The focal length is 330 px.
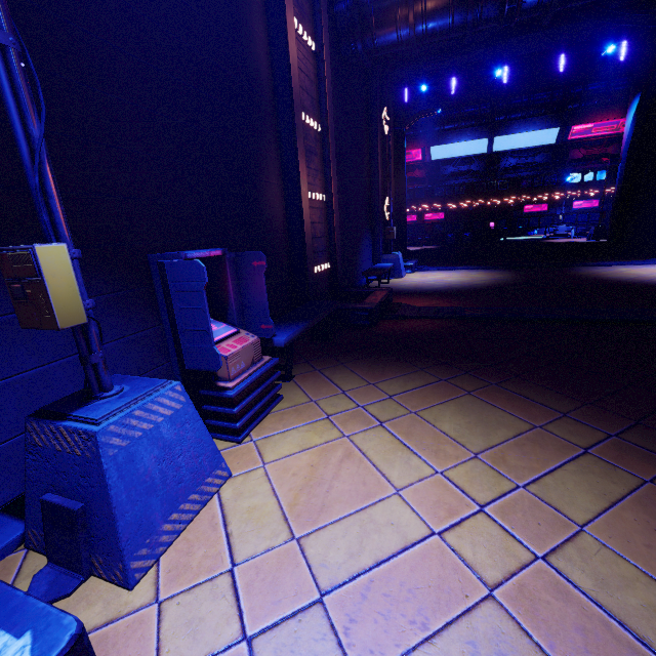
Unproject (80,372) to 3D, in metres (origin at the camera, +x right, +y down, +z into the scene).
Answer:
(-2.43, 0.44, 3.22)

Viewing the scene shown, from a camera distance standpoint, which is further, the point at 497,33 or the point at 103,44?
the point at 497,33

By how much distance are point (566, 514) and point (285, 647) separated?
2.08 metres

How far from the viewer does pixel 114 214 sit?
350 cm

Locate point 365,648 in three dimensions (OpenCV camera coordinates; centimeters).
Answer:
(19, 165, 169)

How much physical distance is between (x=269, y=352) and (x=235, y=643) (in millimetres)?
3375

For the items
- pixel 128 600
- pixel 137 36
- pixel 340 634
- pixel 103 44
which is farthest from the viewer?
pixel 137 36

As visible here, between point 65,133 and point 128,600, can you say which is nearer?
point 128,600

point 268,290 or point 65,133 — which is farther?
point 268,290

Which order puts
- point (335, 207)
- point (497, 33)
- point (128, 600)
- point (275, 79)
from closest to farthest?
1. point (128, 600)
2. point (275, 79)
3. point (335, 207)
4. point (497, 33)

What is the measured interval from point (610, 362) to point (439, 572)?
4.42 m

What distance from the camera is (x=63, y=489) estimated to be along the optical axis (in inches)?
85.7

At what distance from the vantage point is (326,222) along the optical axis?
351 inches

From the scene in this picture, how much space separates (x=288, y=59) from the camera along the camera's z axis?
245 inches

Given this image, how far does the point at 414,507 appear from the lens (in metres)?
2.51

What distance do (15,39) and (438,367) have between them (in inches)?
201

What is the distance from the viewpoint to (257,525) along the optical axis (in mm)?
2459

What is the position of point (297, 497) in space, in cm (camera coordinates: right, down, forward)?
(-25, 139, 269)

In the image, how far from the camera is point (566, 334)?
592cm

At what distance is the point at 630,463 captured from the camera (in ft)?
9.17

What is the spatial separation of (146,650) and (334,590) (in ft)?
3.43

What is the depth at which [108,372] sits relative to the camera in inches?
93.7

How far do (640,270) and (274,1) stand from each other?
550 inches
